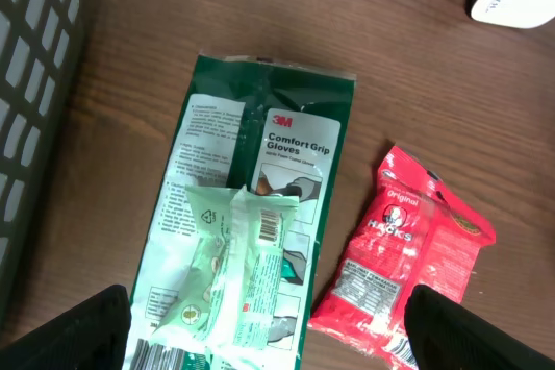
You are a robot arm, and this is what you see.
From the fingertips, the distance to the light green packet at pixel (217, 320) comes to 13.5 centimetres.
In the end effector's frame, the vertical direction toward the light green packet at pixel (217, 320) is down.
